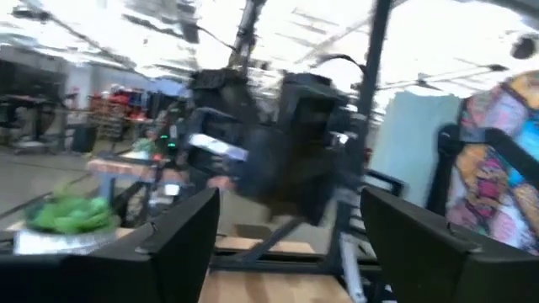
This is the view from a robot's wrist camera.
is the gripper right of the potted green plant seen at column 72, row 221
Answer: Yes
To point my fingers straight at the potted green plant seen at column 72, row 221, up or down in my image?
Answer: I'd say down.
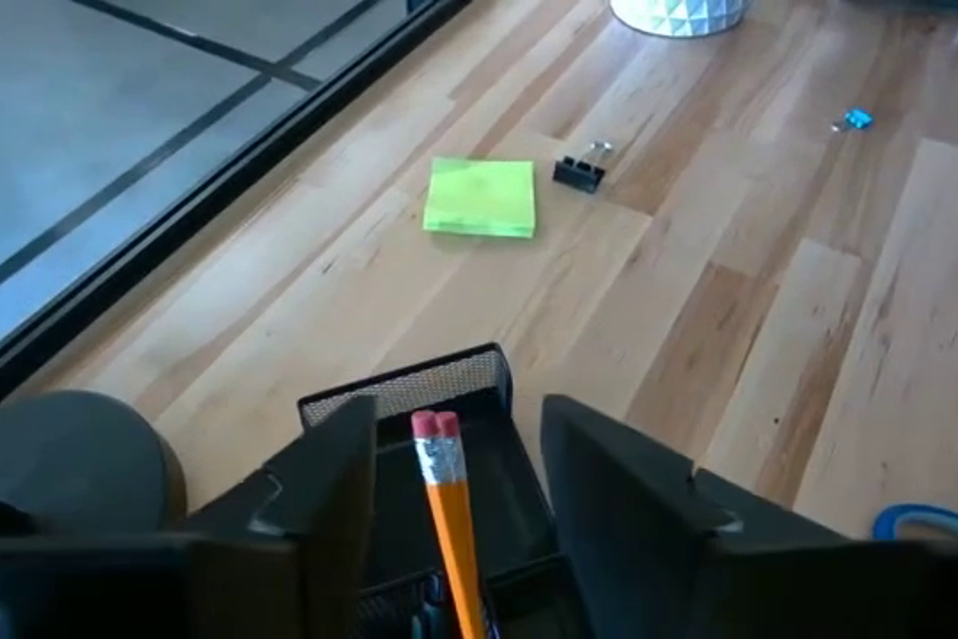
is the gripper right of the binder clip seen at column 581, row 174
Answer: No
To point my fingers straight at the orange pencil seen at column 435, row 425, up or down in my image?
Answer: I'd say down.
